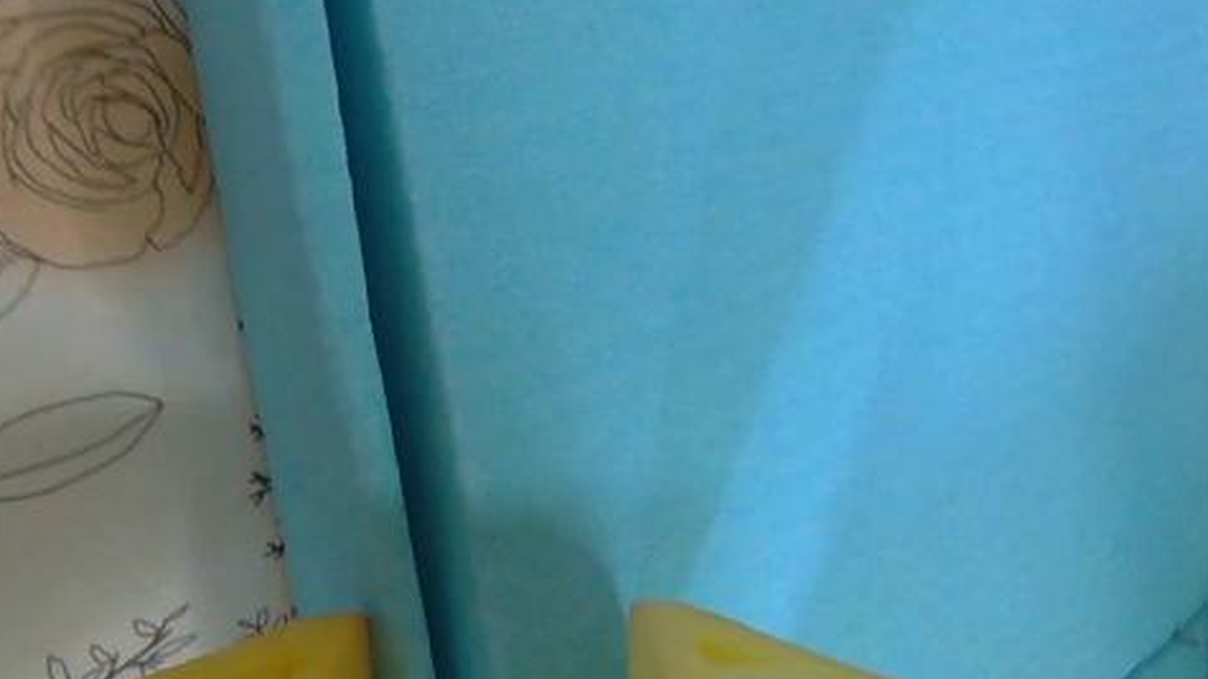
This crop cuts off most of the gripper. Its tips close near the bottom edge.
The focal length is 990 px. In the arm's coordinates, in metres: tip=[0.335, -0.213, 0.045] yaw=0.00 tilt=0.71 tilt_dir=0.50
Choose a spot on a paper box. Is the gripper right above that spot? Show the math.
Paper box: at (802, 189)
Going straight down, the gripper lands at: (498, 656)
Offset right in the image ~ 0.041 m
Offset up in the image ~ 0.042 m
Image right, in the arm's axes = (cos(yaw), sin(yaw)) = (cos(0.00), sin(0.00)) = (1.000, 0.000)
Image up, in the arm's axes = (-sin(yaw), cos(yaw)) = (0.000, 1.000)
Move = offset right * image right + offset up * image up = 0.041 * (1.000, 0.000) + 0.042 * (0.000, 1.000) = (0.041, 0.042) m
New position = tip + move = (0.335, -0.213) + (0.041, 0.042) = (0.376, -0.171) m
Distance to move = sqrt(0.041**2 + 0.042**2) = 0.059 m
Lined up (within 0.02 m)? 0.059 >= 0.02, so no
